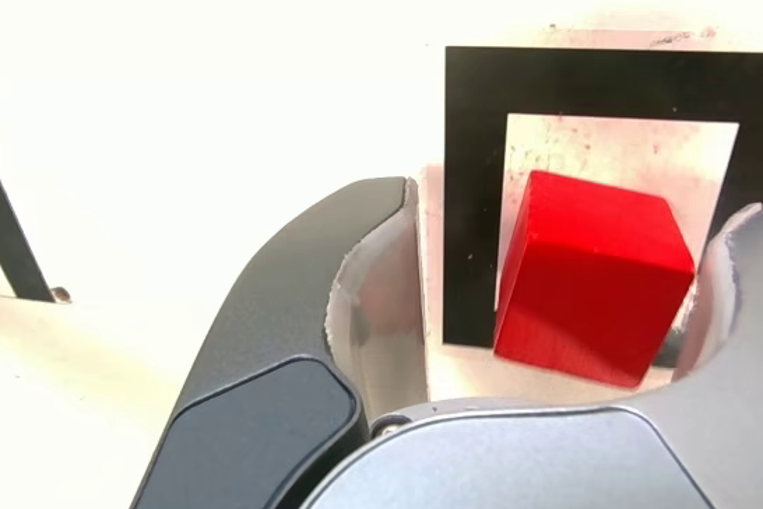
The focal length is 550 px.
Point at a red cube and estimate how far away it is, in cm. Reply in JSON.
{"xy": [600, 267], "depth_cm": 12.9}
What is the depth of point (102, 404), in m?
0.266
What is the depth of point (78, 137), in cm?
18.9
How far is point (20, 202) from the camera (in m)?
0.210
